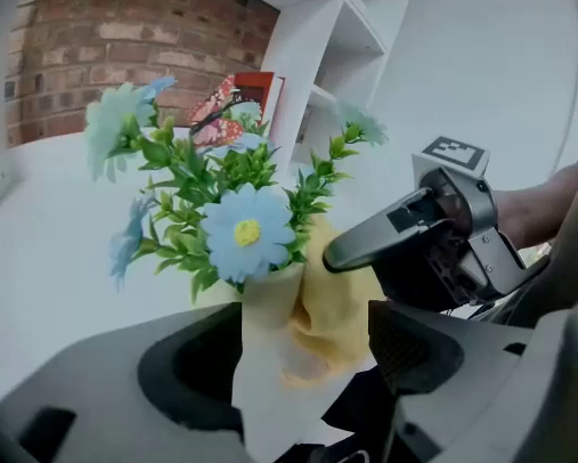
Give an estimate of the distance between the point at column 357, row 79 and the point at column 205, row 88. Answer in inches. Round it. Answer in a sentence.
Answer:
My estimate is 20 inches.
What distance separates the point at column 245, row 84 from the camera? Answer in inches. Round it. Answer in a sentence.
Answer:
The point at column 245, row 84 sits about 13 inches away.
dist the point at column 467, row 237 to the point at column 245, row 84? Answer in inches. Round it. Answer in a sentence.
Answer:
It's about 20 inches.
